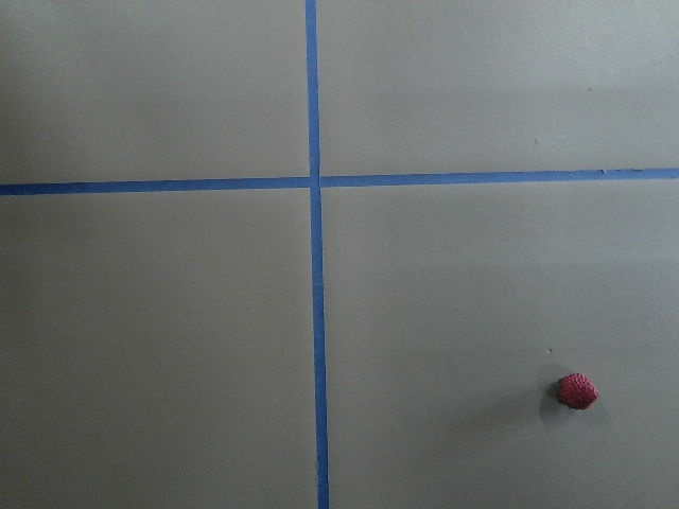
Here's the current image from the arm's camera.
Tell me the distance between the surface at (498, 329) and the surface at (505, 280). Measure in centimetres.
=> 4.4 centimeters
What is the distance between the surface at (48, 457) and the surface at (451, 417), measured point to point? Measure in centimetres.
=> 35.3 centimeters
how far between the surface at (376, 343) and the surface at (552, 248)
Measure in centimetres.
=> 18.2 centimeters
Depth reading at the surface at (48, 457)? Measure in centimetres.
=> 42.7 centimeters
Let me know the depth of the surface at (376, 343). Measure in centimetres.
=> 43.8 centimeters
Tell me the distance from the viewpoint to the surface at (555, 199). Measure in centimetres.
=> 45.2 centimeters
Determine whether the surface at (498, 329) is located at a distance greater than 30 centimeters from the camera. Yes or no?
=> yes
